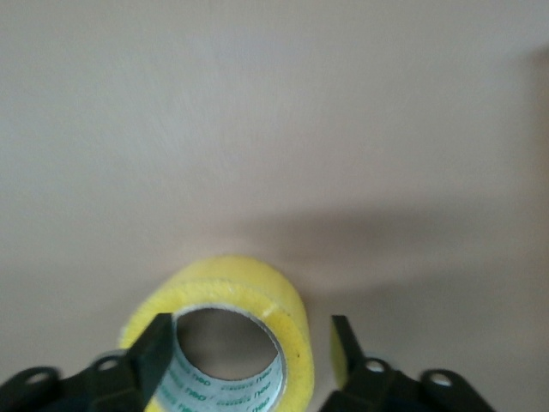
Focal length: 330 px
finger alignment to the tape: left by 1 cm, up by 2 cm
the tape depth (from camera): 16 cm
